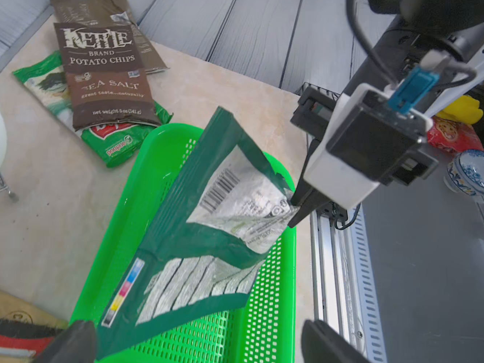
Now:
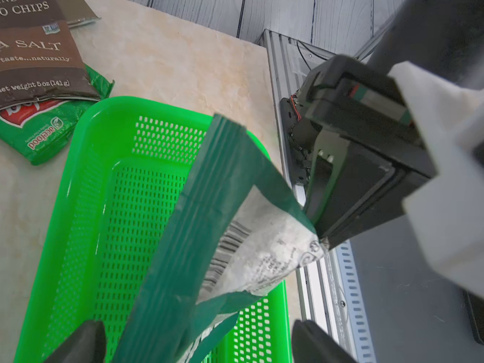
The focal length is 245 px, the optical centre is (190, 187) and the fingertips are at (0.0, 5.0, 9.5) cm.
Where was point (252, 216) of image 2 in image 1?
[240, 170]
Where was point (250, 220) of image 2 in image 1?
[239, 172]
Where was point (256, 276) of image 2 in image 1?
[241, 211]
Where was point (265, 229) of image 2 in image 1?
[249, 182]
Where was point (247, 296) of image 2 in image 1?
[243, 248]
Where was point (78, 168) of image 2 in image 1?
[141, 169]
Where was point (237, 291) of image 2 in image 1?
[233, 232]
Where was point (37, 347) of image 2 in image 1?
[91, 302]
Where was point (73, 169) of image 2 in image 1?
[137, 172]
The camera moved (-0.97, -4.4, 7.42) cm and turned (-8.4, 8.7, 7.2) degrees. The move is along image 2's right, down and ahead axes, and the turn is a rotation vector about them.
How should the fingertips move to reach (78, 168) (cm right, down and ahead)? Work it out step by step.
Match in image 1: (141, 169)
Lens distortion: small
Without the rotation = (141, 169) rotated by (8.4, -8.7, -7.2) degrees = (95, 140)
Disparity in y = 140 - 168 = -28 px
Pixels from centre = 140 - 187 = -47 px
Depth = (focal length × move down - pixels from centre × move ahead) / disparity = (245 × (-4.4) - (-47) × 7.42) / (-28) = (-1078 - (-348.74)) / (-28) = -729.26 / (-28) = 26.0 cm
Right of the camera = (x - centre x) × depth / focal length = (78 - 190) × 26.0 / 245 = -11.9 cm
Down from the camera = (y - centre y) × depth / focal length = (168 - 187) × 26.0 / 245 = -2.0 cm
Offset = (right, down, depth) - fingertips = (-11.9, -2.0, 26.0) - (0.0, 5.0, 9.5) = (-11.9, -7.0, 16.5) cm
Between the fingers? no
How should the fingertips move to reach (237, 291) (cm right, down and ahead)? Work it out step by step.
Match in image 1: (233, 232)
Lens distortion: small
Without the rotation = (233, 232) rotated by (8.4, -8.7, -7.2) degrees = (198, 192)
Disparity in y = 192 - 291 = -99 px
Pixels from centre = 192 - 187 = 5 px
Depth = (focal length × move down - pixels from centre × move ahead) / disparity = (245 × (-4.4) - 5 × 7.42) / (-99) = (-1078 - 37.1) / (-99) = -1115.1 / (-99) = 11.3 cm
Right of the camera ≈ 2.1 cm
Down from the camera ≈ 4.5 cm
Offset = (right, down, depth) - fingertips = (2.1, 4.5, 11.3) - (0.0, 5.0, 9.5) = (2.1, -0.5, 1.8) cm
Between the fingers? no
